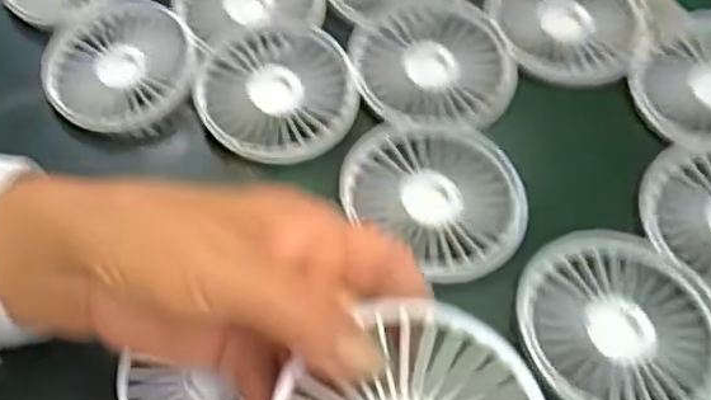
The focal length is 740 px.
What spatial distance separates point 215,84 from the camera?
0.410 m

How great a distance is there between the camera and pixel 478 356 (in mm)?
236

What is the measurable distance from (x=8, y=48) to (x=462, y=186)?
273mm

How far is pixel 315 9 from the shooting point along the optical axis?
456mm

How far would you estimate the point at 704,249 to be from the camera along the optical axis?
37.7 centimetres

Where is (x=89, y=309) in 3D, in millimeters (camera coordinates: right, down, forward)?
(-94, 38, 246)

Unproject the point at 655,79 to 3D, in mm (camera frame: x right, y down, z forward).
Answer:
(159, -65, 440)

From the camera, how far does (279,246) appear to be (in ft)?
0.804

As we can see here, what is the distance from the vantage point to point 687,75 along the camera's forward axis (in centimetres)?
43.6

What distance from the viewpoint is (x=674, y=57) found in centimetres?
44.3

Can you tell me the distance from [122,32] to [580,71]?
0.262m

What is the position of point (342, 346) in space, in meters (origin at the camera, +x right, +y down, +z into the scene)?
(-0.006, 0.046, 0.232)

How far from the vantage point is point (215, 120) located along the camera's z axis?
40.0 centimetres

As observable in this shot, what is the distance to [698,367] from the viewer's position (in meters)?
0.341
